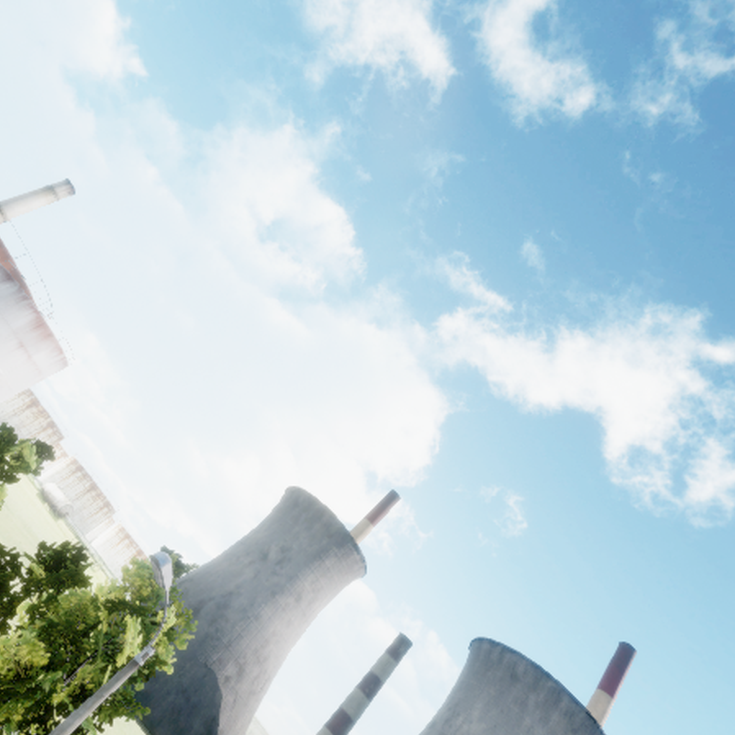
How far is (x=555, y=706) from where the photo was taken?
254 ft

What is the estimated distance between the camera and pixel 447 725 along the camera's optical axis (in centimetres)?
7964

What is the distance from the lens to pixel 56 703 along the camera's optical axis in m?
15.2

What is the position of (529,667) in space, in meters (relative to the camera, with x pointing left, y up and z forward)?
(-24.38, -44.64, 80.71)

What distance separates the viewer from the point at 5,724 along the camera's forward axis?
46.4ft

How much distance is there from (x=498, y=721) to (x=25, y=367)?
3036 inches

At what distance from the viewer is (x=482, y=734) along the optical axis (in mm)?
76377

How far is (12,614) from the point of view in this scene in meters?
20.3

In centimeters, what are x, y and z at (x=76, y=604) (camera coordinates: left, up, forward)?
(948, -765, 1748)

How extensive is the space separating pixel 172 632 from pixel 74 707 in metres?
3.57

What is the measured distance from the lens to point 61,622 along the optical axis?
16.1m

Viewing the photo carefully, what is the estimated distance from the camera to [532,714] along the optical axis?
77114mm

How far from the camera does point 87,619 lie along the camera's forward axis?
57.5 feet

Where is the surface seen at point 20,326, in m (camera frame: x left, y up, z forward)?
(33.35, 4.14, 50.41)
